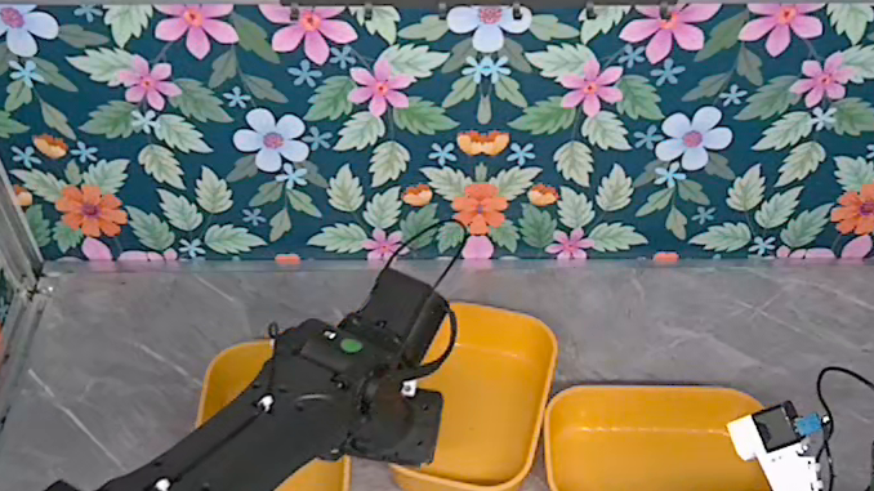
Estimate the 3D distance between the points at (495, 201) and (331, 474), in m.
0.423
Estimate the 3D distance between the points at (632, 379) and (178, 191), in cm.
59.9
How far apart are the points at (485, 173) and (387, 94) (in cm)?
15.9
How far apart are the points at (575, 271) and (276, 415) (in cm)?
72.0
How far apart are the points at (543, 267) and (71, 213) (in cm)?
61.1
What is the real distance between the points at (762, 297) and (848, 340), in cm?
11.5
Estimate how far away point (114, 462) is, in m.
1.040
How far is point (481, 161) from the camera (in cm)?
114.5
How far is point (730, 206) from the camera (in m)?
1.191
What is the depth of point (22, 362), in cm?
115.8
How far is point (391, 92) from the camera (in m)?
1.067
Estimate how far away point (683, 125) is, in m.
1.105
